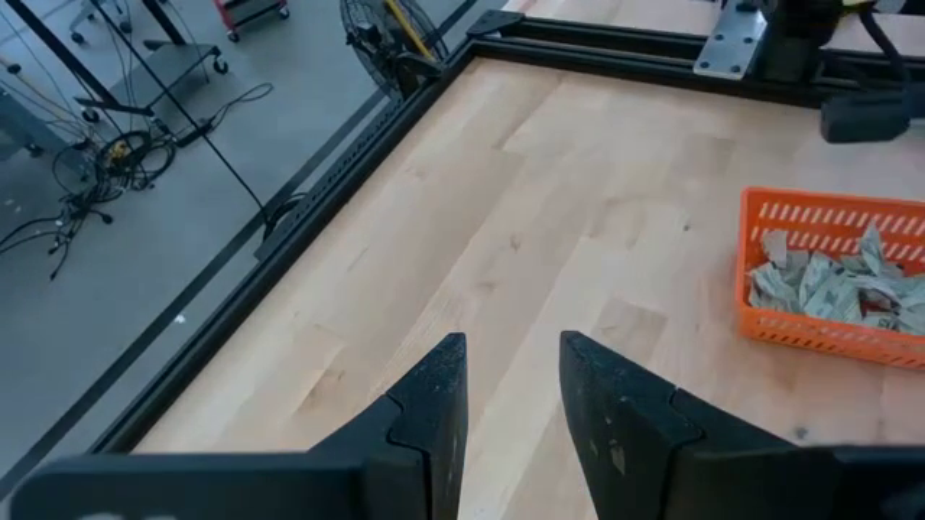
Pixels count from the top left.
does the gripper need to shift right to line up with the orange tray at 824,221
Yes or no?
yes
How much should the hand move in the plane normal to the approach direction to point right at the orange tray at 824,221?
right 10.2 in, then down 1.3 in
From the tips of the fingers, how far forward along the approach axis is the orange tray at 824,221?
9.6 in
